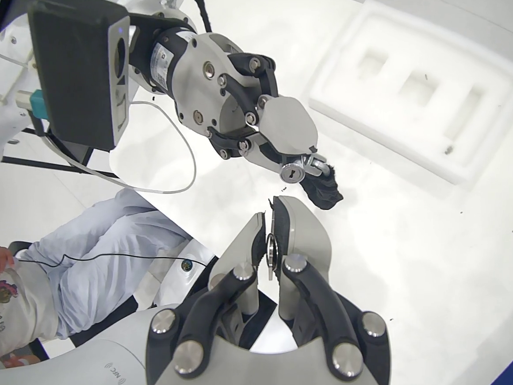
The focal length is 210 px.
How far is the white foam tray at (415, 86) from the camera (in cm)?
34.8
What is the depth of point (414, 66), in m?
0.342
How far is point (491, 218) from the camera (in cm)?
34.3
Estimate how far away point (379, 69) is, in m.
0.357
